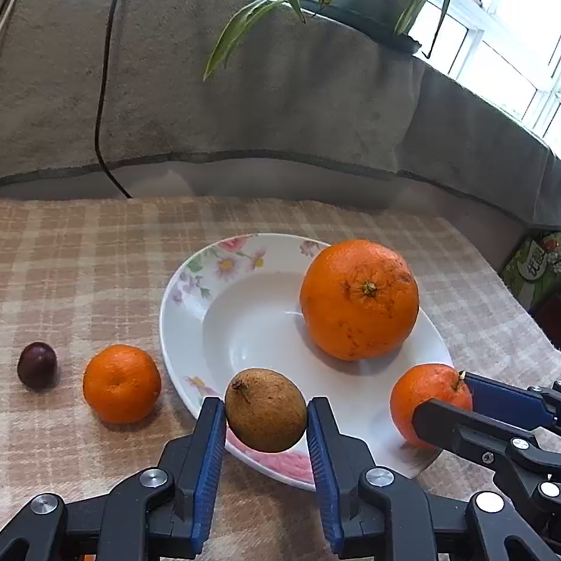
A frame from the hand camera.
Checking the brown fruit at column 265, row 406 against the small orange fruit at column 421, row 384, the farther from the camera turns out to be the small orange fruit.
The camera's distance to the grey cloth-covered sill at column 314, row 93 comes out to 30.3 centimeters.
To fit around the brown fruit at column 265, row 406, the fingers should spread 2.6 centimeters.
